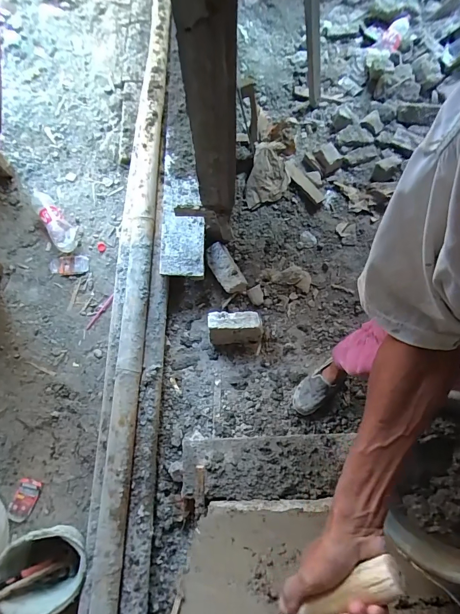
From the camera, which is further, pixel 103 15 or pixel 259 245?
pixel 103 15

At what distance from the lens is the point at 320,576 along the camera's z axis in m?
0.350

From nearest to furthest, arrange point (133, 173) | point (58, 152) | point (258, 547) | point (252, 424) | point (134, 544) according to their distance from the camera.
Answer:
point (258, 547), point (134, 544), point (252, 424), point (133, 173), point (58, 152)

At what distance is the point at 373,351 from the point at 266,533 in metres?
0.465

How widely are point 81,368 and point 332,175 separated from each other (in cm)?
141.8

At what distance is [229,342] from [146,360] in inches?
12.62

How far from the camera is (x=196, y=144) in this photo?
3.242 feet

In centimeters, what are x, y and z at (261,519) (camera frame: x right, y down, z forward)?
(8.0, 53.0, 87.4)

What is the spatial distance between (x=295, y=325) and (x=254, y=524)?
755mm

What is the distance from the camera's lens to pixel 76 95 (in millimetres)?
1797

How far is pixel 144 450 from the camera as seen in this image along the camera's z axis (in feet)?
3.794

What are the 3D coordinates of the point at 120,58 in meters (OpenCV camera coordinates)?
(-0.588, -1.330, 1.879)

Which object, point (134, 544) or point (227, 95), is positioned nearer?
point (227, 95)

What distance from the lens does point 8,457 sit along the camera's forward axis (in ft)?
4.169

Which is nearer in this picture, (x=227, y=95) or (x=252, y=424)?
(x=227, y=95)

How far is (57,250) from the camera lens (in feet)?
4.878

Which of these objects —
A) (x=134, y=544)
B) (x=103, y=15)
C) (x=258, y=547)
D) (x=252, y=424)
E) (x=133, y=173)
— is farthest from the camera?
(x=103, y=15)

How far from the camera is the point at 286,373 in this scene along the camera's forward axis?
4.391ft

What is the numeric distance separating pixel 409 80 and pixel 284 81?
25.04 inches

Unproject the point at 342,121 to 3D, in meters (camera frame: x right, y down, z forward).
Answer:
(0.565, -0.929, 1.759)

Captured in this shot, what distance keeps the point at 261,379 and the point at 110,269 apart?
2.546ft

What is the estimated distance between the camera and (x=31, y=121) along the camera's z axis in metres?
1.730

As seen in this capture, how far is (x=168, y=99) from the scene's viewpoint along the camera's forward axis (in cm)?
153.3
